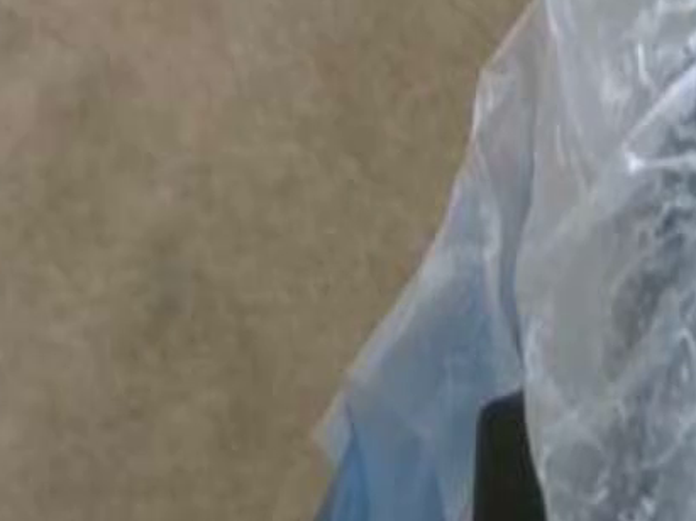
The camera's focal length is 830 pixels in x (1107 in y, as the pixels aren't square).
Need to know how much deeper point (292, 185) is than point (495, 489). Use cm.
32.9 centimetres.
depth check: point (449, 82) vs point (271, 394), which is farther
Point (449, 82).
What's the distance from my viewpoint to point (348, 208) (cm)?
44.5 centimetres.
Looking at this photo, what's the depth of point (207, 410) (cm)?
40.2 centimetres.
What's the depth to point (588, 393) (cm)?
9.6 centimetres.
